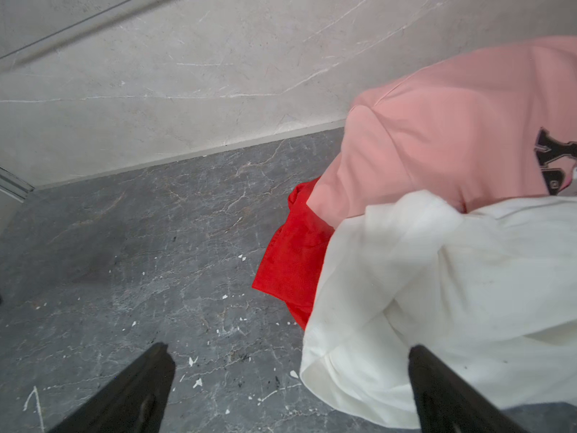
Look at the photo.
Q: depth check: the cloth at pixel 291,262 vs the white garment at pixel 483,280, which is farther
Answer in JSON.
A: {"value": "cloth"}
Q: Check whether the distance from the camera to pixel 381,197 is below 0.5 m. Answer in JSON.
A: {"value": true}
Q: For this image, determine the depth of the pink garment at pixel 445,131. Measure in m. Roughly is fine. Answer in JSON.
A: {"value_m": 0.21}
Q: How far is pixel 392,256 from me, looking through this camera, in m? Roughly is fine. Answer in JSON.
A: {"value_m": 0.16}
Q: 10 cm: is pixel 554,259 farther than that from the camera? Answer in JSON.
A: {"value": true}
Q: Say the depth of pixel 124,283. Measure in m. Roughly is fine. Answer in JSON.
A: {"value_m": 0.38}
